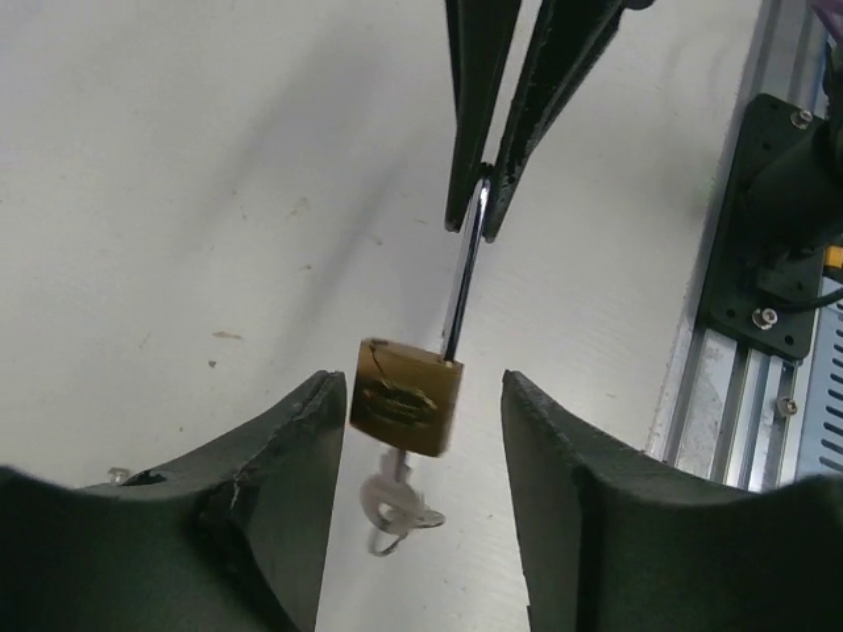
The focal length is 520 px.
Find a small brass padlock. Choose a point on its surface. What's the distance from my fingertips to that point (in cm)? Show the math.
Where the fingertips would meet: pixel (422, 383), depth ~ 14.9 cm
Small brass padlock: pixel (405, 385), depth ~ 14.0 cm
Forward = object depth - fingertip depth = 14.0 - 14.9 = -0.9 cm
Right of the fingertips ~ -0.5 cm
Down from the fingertips ~ -0.1 cm
Total distance = sqrt(forward**2 + right**2 + down**2) = sqrt((-0.9)**2 + (-0.5)**2 + (-0.1)**2) = 1.0 cm
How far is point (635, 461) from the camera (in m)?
0.083
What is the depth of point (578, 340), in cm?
29.9
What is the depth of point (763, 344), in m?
0.312
